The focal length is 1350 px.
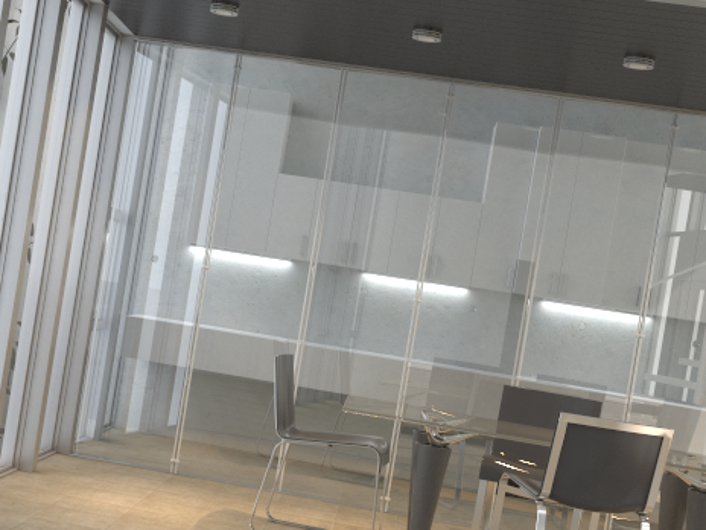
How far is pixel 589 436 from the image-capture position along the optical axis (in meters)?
6.16

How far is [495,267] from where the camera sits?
8.43 metres

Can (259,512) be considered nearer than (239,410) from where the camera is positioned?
Yes

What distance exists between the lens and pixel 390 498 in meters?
8.37

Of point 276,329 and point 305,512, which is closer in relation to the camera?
point 305,512

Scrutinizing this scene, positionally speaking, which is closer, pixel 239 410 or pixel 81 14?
pixel 81 14

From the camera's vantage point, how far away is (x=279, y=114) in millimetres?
8483

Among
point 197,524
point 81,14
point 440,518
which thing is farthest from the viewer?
point 440,518

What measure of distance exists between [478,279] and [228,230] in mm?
1568

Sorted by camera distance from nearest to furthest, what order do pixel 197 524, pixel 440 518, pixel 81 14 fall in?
pixel 197 524
pixel 81 14
pixel 440 518

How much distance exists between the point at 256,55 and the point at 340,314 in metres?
1.70

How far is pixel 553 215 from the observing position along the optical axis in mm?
8448

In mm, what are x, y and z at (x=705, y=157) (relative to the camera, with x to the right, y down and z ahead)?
(2084, -637, 8402)

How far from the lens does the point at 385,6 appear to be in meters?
6.65

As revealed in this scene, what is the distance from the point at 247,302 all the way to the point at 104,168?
125cm

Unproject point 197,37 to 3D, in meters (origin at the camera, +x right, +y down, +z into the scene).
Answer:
(-0.95, -1.39, 8.21)

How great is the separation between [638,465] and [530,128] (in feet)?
9.24

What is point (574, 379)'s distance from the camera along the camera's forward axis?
8.39m

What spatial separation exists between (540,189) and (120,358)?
281 centimetres

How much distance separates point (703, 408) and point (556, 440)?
2535 millimetres

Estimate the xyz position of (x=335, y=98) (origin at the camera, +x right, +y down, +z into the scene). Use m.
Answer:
(-0.11, -1.04, 8.51)

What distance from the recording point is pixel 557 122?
8469mm

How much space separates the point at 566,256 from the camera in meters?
8.43
